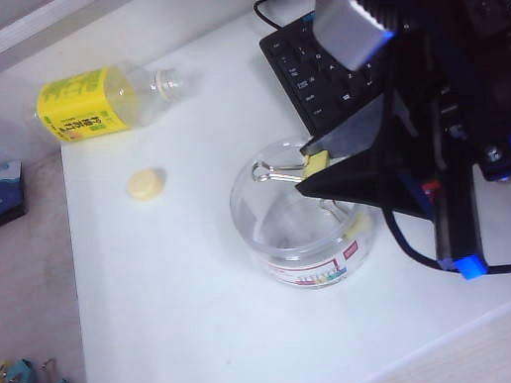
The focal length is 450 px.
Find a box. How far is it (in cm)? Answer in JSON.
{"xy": [299, 213], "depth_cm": 39.1}
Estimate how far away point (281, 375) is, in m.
0.329
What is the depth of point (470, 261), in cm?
18.4
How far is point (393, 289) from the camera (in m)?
0.335
